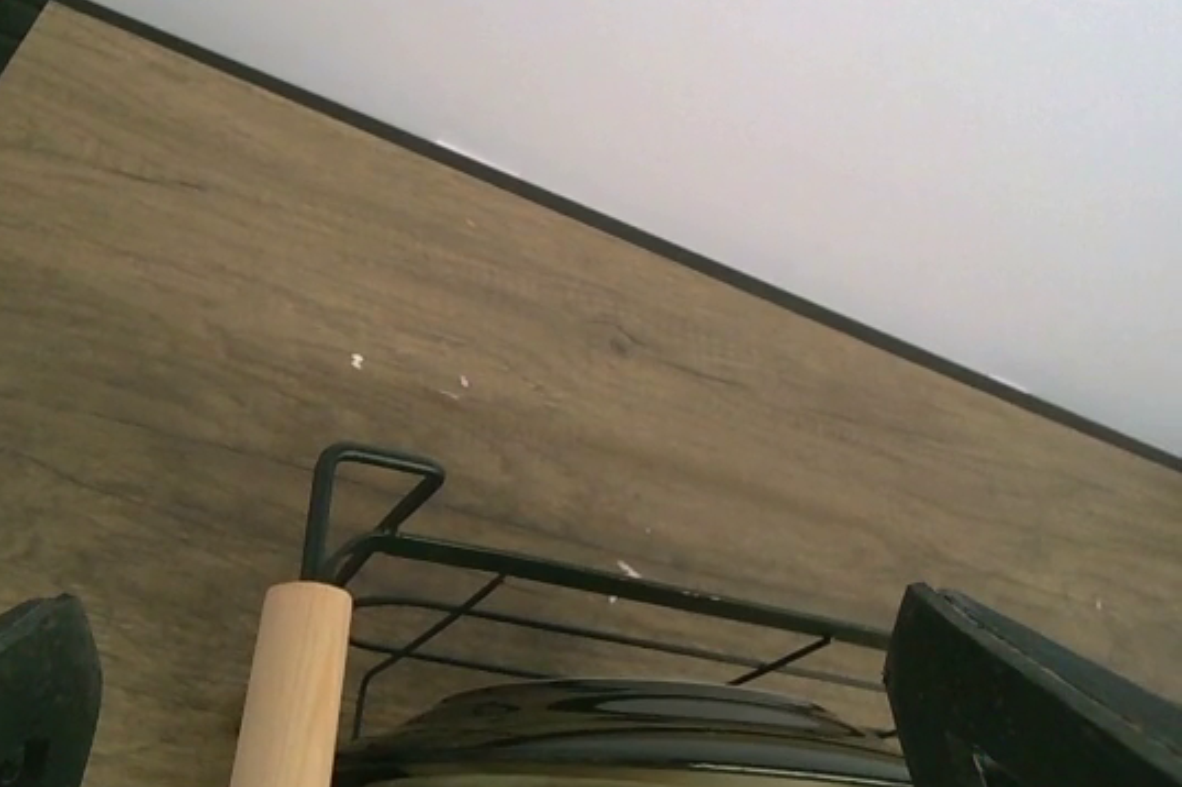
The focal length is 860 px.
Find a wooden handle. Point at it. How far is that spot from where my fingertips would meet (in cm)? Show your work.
Where the fingertips would meet: pixel (493, 644), depth ≈ 9.5 cm
Wooden handle: pixel (286, 719), depth ≈ 16.4 cm
Ahead = object depth − fingertip depth = 16.4 − 9.5 = 6.9 cm
Right of the fingertips ≈ -3.9 cm
Down from the fingertips ≈ 4.0 cm
Distance = √(ahead² + right² + down²) = √(6.9² + (-3.9)² + 4.0²) = 8.9 cm
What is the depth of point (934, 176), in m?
0.588
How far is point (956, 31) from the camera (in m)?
0.498
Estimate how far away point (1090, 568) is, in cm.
65.6
